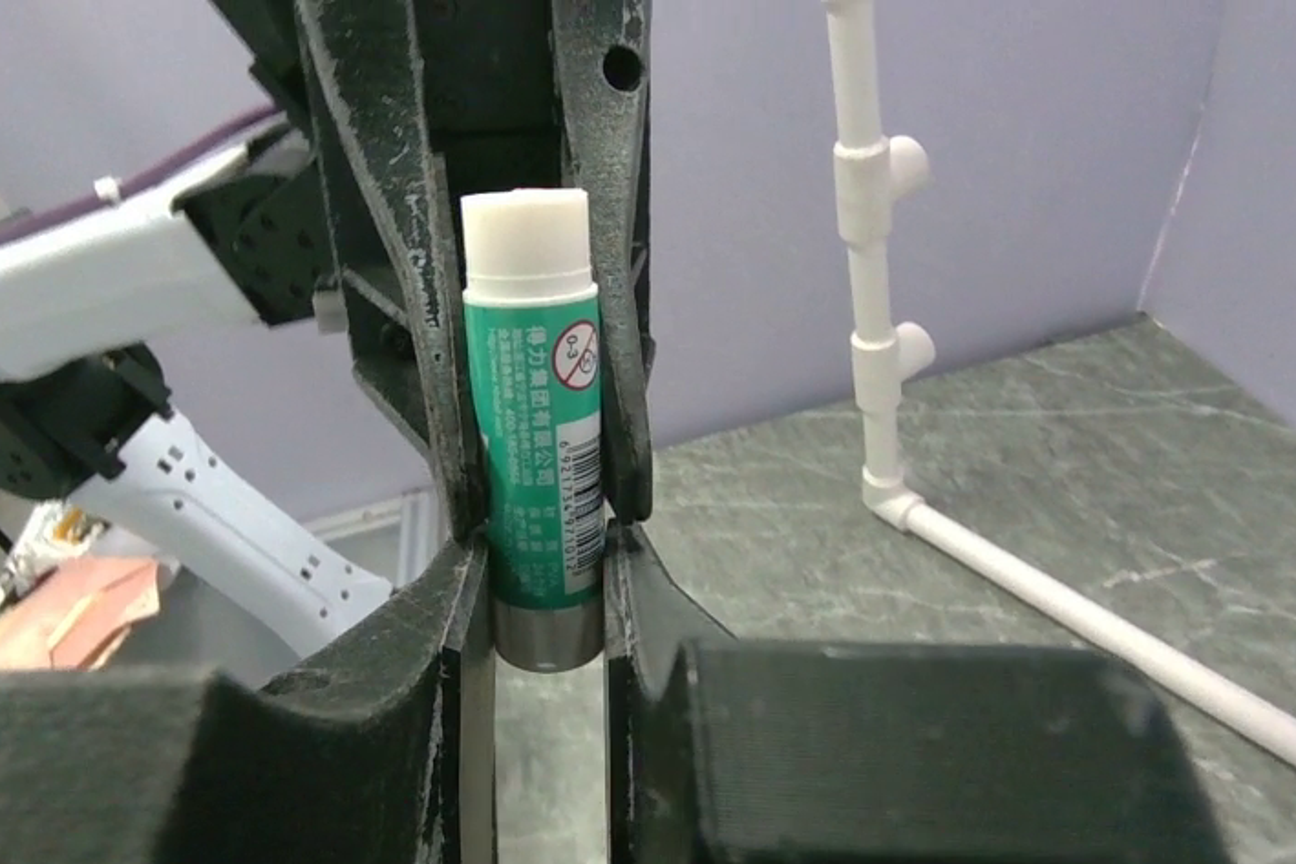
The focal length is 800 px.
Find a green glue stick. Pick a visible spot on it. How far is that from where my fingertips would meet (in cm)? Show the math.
Where the fingertips would meet: at (563, 534), depth ≈ 14.9 cm
Green glue stick: at (532, 318), depth ≈ 10.8 cm
Forward = object depth - fingertip depth = 10.8 - 14.9 = -4.1 cm
Right of the fingertips ≈ -0.3 cm
Down from the fingertips ≈ -3.4 cm
Straight-line distance = sqrt(forward^2 + right^2 + down^2) = sqrt((-4.1)^2 + (-0.3)^2 + (-3.4)^2) = 5.3 cm
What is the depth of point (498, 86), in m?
0.165
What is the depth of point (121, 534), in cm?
87.4
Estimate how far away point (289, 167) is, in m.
0.263
